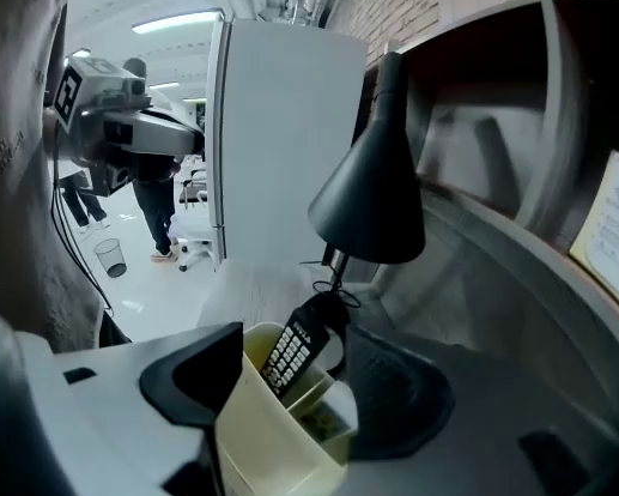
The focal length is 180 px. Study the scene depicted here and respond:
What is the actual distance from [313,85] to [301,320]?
70.5 centimetres

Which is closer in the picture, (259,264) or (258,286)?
(258,286)

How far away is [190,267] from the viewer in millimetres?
1292

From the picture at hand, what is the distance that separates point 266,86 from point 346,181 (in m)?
0.588

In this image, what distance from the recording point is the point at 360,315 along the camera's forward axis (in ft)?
1.473

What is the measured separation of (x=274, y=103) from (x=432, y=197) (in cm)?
57.1

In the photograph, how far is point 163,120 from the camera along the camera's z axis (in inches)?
4.37

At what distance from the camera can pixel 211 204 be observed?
0.665 metres

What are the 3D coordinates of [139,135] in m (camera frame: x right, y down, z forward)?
(-0.151, -0.100, 0.103)

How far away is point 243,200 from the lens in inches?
27.34

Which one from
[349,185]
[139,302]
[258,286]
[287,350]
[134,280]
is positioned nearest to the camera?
[349,185]

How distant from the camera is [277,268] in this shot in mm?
519

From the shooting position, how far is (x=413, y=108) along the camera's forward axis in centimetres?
29.3

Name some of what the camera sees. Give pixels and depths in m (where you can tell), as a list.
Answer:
- black desk lamp (370,194): 0.165 m
- remote (293,351): 0.195 m
- holder (277,452)

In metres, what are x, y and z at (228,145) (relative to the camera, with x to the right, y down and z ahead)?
(-0.295, -0.379, 0.565)

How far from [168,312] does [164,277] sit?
34.1cm

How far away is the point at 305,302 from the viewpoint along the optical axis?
16.55 inches

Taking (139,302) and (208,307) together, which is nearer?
(208,307)
